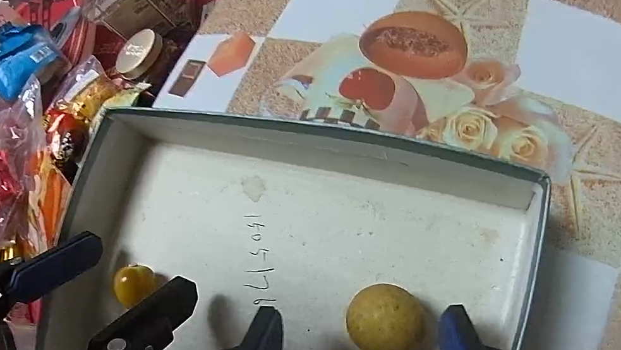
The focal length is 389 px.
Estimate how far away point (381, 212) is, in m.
0.15
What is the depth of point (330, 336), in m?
0.14
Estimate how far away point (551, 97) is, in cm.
15.0
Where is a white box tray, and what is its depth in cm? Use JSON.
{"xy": [307, 144], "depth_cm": 14.6}
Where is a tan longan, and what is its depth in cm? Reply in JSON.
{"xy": [385, 322], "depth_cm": 11.8}
